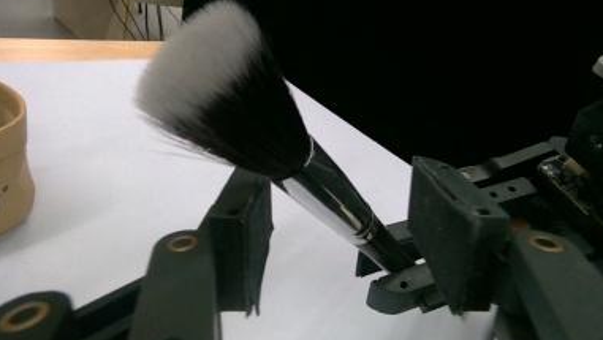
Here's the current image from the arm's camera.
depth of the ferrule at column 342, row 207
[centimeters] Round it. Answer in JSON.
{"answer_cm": 9}

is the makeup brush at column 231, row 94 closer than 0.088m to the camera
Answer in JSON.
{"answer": true}

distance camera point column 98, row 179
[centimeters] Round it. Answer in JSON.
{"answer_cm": 27}

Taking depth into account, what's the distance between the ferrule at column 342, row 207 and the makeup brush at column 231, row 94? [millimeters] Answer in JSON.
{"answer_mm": 46}

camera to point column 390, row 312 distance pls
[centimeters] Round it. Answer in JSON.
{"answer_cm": 14}

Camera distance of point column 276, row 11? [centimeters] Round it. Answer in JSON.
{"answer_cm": 137}

